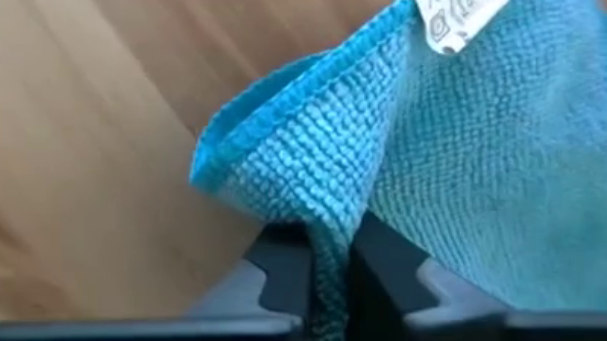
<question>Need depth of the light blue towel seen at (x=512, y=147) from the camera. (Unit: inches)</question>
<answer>5.1 in</answer>
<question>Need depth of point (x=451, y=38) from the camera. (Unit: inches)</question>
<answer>4.5 in</answer>
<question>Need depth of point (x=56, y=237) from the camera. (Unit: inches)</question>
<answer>4.3 in</answer>
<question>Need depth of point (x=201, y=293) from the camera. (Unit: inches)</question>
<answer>4.7 in</answer>
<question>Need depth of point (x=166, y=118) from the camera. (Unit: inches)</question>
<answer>4.4 in</answer>
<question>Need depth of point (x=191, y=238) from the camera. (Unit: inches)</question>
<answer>4.7 in</answer>
